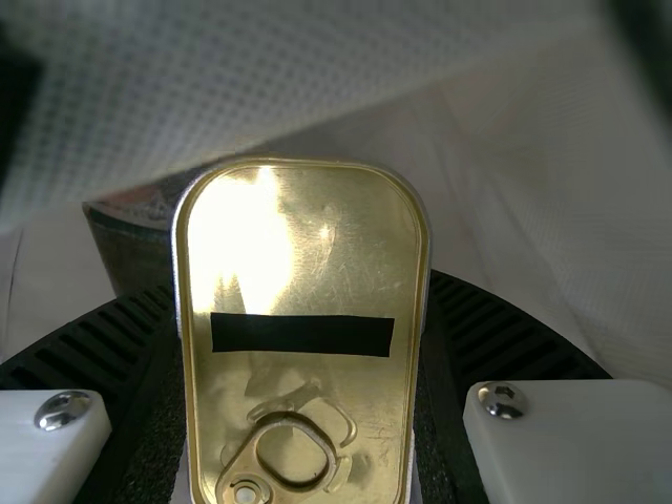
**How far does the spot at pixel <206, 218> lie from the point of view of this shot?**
~8.7 cm

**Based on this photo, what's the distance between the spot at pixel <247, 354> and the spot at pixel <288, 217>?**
~3.2 cm

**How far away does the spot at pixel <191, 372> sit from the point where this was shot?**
~9.2 cm

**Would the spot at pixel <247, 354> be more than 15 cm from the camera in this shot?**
no

